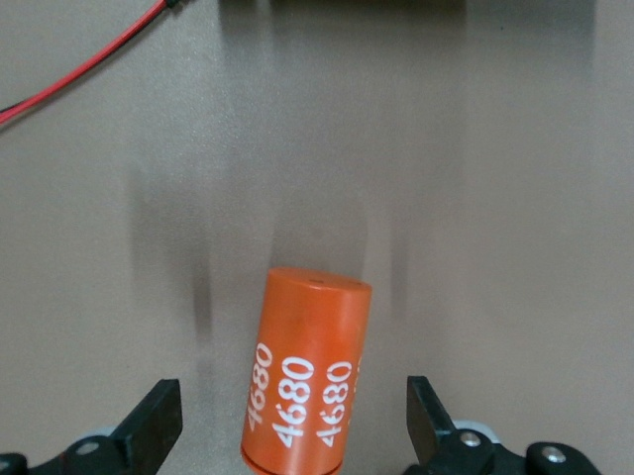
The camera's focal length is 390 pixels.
Q: Compute the norm of the vector from the surface at [13, 355] to the surface at [391, 392]. I need it in cm. A rough figure will do. Digits only.
A: 18
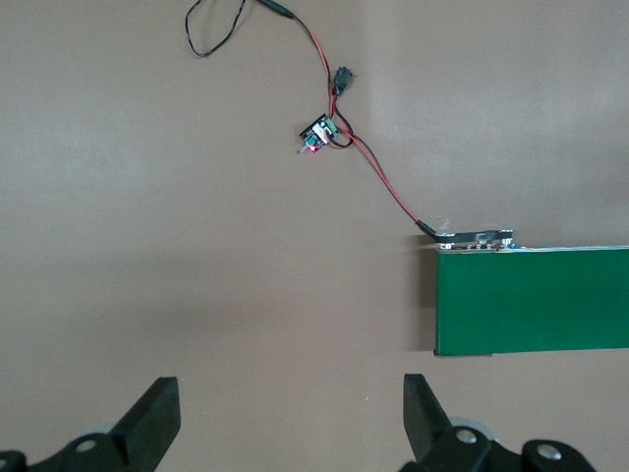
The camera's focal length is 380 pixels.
Q: Compute the norm of the vector from the surface at [435, 413] to the surface at [349, 271]. I need it in cm. A rough figure will do. Digits only.
A: 48
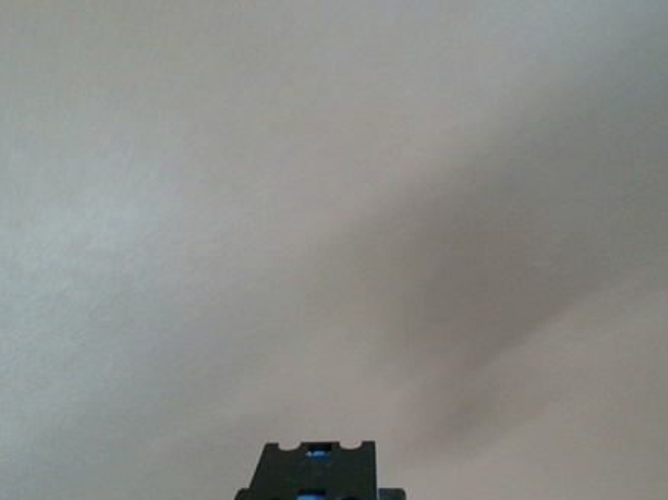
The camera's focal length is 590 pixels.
Q: Compute the norm of the vector from the surface at [595, 145] to the surface at [401, 86]. I need it in cm. A rough figure will do. Digits only.
A: 8
